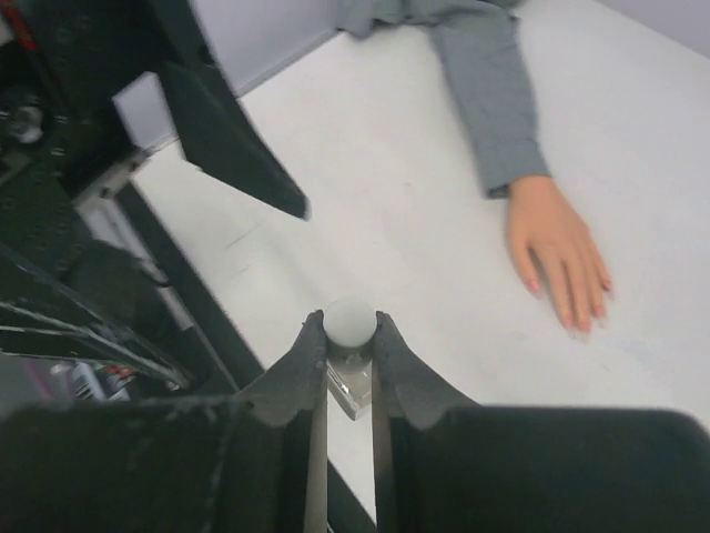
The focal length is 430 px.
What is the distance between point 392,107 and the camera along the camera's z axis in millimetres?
604

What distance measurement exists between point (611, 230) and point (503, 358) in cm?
20.1

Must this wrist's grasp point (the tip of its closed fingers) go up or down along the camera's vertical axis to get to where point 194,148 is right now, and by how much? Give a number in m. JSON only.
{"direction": "up", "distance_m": 0.079}

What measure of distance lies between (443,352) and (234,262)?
26.9cm

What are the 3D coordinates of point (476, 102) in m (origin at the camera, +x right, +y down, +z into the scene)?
(0.149, -0.210, 0.534)

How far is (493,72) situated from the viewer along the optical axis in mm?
545

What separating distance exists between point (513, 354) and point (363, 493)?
202 millimetres

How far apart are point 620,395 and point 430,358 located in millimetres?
185

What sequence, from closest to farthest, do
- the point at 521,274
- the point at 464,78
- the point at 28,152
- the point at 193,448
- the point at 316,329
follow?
the point at 193,448
the point at 316,329
the point at 28,152
the point at 521,274
the point at 464,78

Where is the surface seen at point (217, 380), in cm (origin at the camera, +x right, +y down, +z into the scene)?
(-14.9, 11.7, 46.6)

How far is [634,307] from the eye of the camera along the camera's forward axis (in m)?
0.451

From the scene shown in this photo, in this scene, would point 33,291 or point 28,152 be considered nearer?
point 33,291

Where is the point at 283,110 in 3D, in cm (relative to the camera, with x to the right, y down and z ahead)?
(-10.6, -23.5, 62.9)

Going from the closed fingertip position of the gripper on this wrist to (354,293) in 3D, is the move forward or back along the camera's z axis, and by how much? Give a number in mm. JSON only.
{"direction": "forward", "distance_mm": 344}

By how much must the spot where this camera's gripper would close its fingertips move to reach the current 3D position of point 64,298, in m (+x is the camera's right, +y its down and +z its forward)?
(-0.095, -0.009, -0.008)

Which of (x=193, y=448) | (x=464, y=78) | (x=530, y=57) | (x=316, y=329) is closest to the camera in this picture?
(x=193, y=448)

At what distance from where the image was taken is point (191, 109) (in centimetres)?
19.3

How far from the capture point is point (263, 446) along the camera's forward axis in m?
0.045

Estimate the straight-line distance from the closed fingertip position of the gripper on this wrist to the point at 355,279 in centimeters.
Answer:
35.1

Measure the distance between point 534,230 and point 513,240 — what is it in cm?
2.4

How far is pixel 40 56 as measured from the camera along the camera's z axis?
0.150 m

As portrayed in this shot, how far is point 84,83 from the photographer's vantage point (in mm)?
164

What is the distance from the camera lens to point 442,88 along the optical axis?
1.993 feet

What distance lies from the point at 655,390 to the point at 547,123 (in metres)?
0.343

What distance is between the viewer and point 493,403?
0.427 meters

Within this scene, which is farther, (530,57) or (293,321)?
(530,57)
